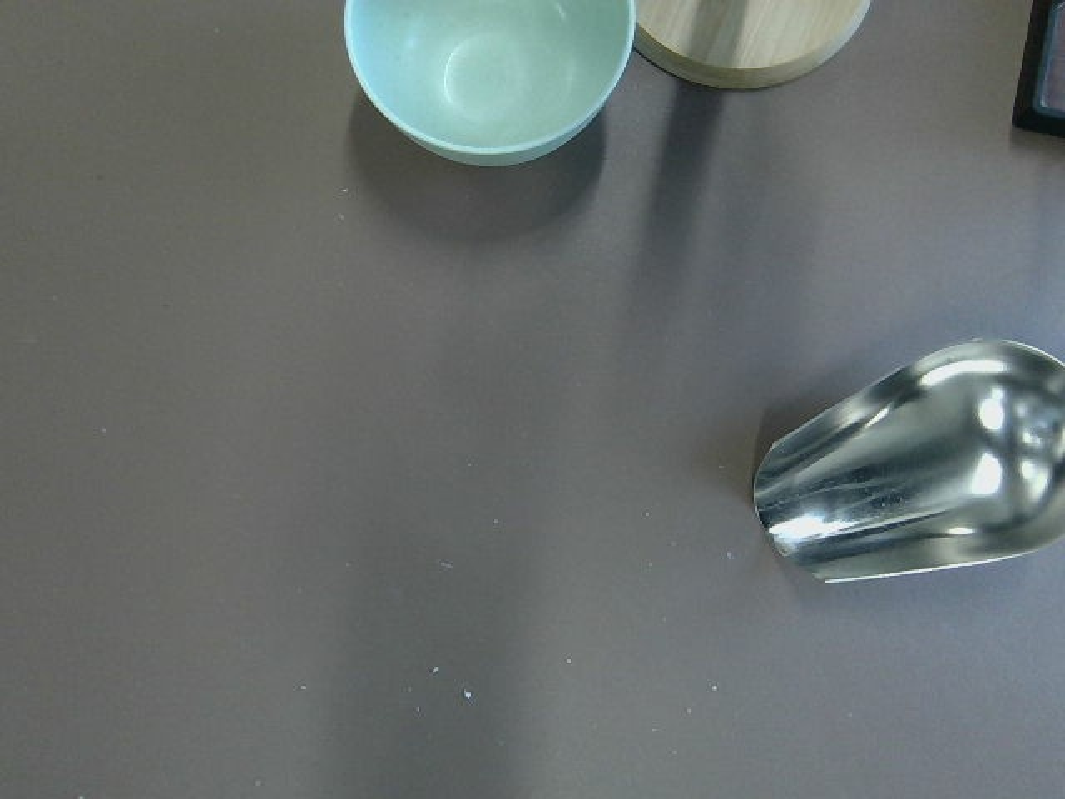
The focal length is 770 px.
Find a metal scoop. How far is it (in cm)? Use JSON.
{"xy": [916, 465], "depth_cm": 35.5}
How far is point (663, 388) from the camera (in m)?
0.388
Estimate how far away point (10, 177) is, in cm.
41.1
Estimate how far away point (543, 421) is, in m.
0.387
